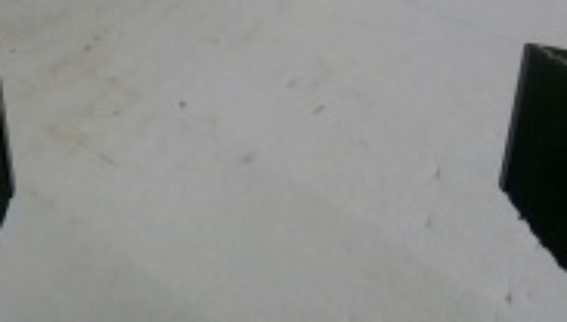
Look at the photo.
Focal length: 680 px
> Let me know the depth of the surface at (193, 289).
About 169 millimetres
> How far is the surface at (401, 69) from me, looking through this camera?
About 235 millimetres
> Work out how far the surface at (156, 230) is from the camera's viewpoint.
About 181 millimetres
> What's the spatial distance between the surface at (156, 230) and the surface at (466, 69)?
About 122 millimetres
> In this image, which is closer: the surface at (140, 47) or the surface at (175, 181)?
The surface at (175, 181)
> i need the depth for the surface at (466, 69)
About 237 millimetres
